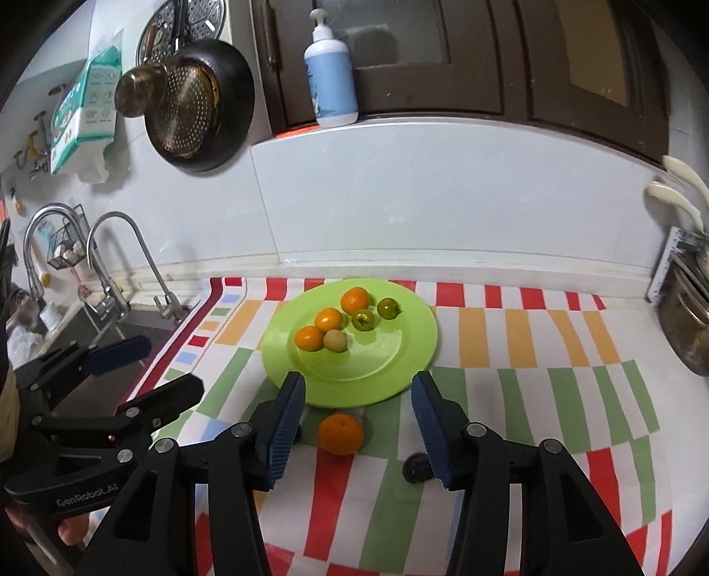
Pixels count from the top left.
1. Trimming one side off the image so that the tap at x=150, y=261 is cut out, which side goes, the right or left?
Left.
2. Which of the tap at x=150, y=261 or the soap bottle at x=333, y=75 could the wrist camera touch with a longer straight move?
The tap.
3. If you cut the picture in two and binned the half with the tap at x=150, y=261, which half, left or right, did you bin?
Left.
